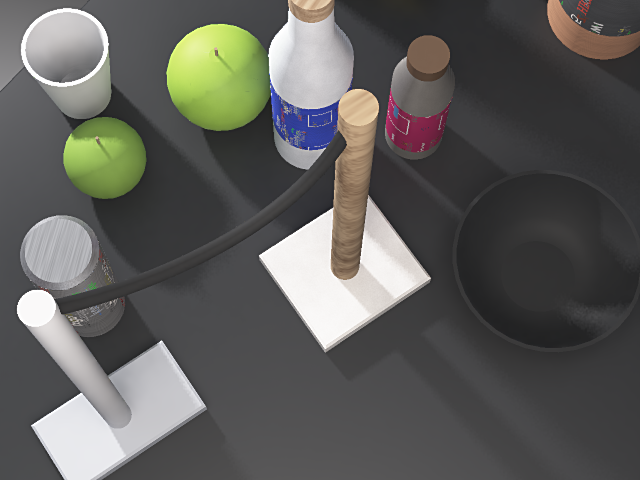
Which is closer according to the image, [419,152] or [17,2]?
[419,152]

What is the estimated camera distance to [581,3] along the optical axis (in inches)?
38.39

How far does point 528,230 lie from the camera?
38.66 inches

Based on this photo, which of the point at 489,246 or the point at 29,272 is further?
the point at 489,246

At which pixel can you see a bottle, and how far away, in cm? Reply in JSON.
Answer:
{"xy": [308, 80], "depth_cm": 86.1}

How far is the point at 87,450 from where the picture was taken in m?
0.914

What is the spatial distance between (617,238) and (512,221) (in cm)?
8.1

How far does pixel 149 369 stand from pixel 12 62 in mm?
1036

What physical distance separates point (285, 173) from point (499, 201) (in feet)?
0.562

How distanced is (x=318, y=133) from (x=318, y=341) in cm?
15.7

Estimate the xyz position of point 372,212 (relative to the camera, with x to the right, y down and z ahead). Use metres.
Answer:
(0.041, -0.021, 0.975)

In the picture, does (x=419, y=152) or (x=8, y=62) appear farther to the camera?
(x=8, y=62)

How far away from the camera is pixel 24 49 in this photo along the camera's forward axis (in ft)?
3.102

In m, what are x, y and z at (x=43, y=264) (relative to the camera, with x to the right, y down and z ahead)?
(-0.184, 0.016, 0.835)

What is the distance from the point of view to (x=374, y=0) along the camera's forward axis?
3.453 ft

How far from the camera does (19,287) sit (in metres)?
0.969

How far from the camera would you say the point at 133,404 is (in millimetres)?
925

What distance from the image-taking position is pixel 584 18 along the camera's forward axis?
3.242 ft
